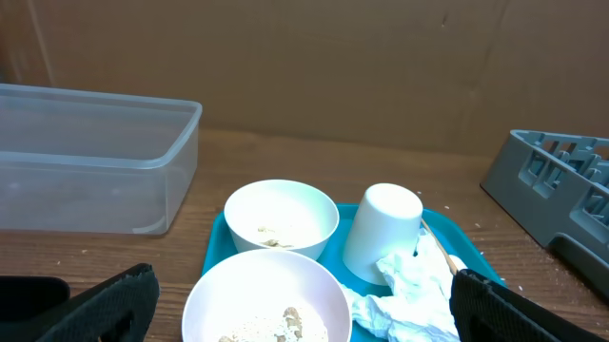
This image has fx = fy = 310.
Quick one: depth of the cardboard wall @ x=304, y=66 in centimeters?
Approx. 55.6 cm
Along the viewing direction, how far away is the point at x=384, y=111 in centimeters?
Approx. 60.3 cm
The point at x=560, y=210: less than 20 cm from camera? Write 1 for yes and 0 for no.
0
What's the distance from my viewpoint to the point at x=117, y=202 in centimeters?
Approx. 30.4 cm
